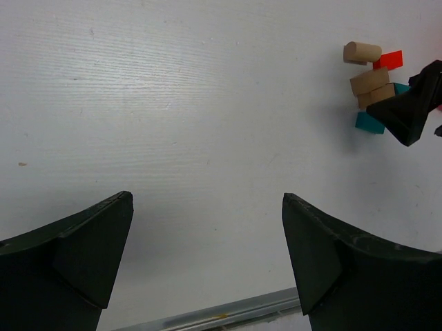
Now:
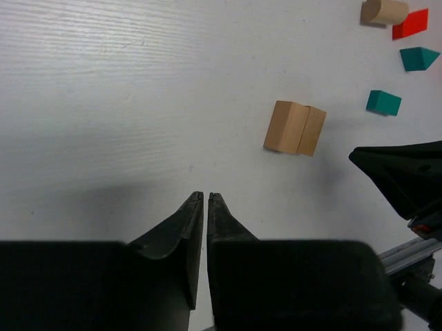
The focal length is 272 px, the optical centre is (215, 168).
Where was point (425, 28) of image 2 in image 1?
[401, 65]
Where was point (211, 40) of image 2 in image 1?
[226, 70]
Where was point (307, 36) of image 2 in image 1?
[300, 69]
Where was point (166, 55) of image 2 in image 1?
[194, 79]
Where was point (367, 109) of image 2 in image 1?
[357, 127]
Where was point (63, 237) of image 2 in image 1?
hidden
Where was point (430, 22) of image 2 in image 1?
[407, 61]
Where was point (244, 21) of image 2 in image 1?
[250, 57]
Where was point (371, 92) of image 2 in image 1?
[359, 113]
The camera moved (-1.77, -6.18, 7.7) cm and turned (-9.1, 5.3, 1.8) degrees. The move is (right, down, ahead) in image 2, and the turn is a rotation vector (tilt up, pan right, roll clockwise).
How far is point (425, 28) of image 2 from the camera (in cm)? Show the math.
In image 1: (401, 65)
Lens distortion: small
With the camera's turn undone = (401, 65) rotated by (9.1, -5.3, -1.8) degrees = (375, 14)
Shift in x = 375 - 425 = -50 px
Pixels from centre = 375 - 215 = 160 px
Depth = (focal length * move right - pixels from centre * move ahead) / shift = (272 * (-1.77) - 160 * 7.7) / (-50) = (-481.44 - 1232) / (-50) = -1713.44 / (-50) = 34.3 cm
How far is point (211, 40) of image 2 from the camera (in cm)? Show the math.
In image 1: (226, 70)
Lens distortion: small
With the camera's turn undone = (226, 70) rotated by (9.1, -5.3, -1.8) degrees = (197, 18)
Shift in y = 18 - 40 = -22 px
Pixels from centre = 18 - 168 = -150 px
Depth = (focal length * move down - pixels from centre * move ahead) / shift = (272 * (-6.18) - (-150) * 7.7) / (-22) = (-1680.96 - (-1155)) / (-22) = -525.96 / (-22) = 23.9 cm
